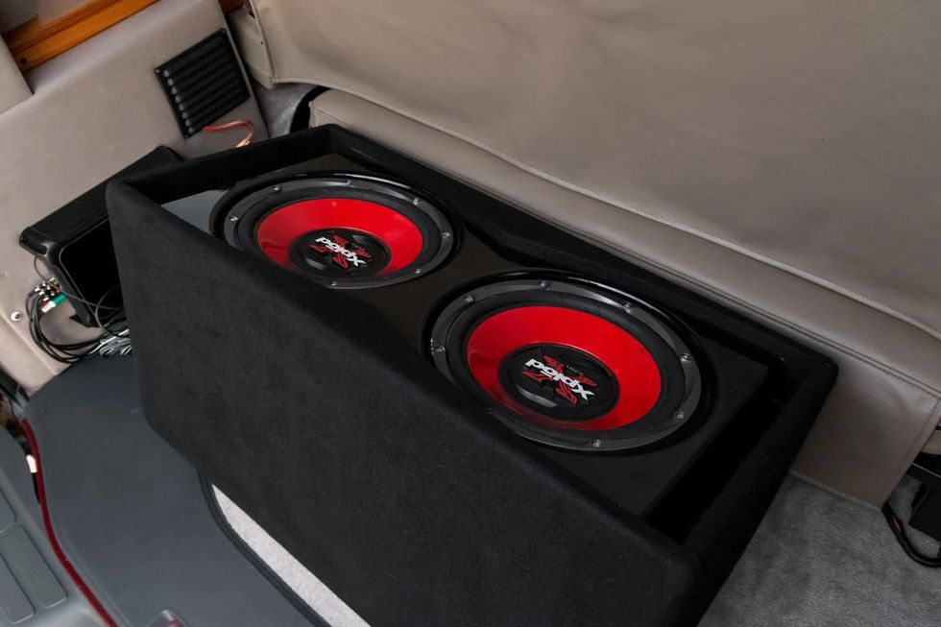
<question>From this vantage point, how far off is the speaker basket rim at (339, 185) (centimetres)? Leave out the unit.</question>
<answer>154</answer>
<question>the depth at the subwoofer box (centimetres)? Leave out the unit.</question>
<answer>121</answer>
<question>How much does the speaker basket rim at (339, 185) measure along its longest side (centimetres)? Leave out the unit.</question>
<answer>30</answer>
